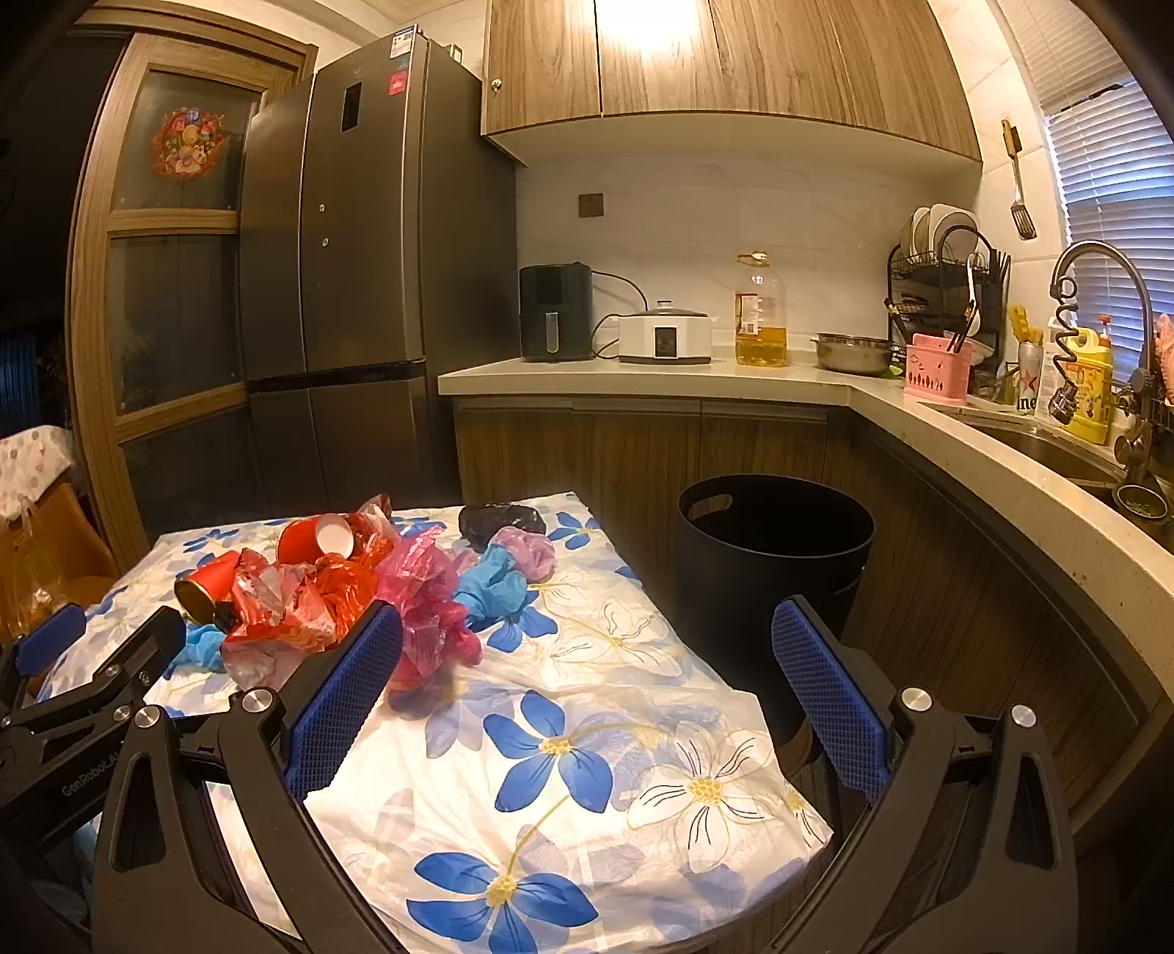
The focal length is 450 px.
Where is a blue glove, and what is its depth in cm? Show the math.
Location: (491, 588)
Opposite edges: (476, 563), (504, 617)
Span in the image = √((504 − 476)² + (617 − 563)²) = 61 px
True span ≈ 5.6 cm
Distance from the camera = focal length × true span / span in the image = 450 × 5.6 / 61 = 41.3 cm
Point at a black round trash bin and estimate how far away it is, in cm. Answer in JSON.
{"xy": [760, 528], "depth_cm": 57.1}
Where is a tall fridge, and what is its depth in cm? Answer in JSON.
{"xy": [376, 203], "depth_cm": 84.0}
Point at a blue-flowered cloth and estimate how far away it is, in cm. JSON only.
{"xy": [580, 793], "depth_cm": 23.8}
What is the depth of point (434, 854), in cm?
19.2
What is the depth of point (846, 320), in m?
1.279
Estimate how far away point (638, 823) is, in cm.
21.6
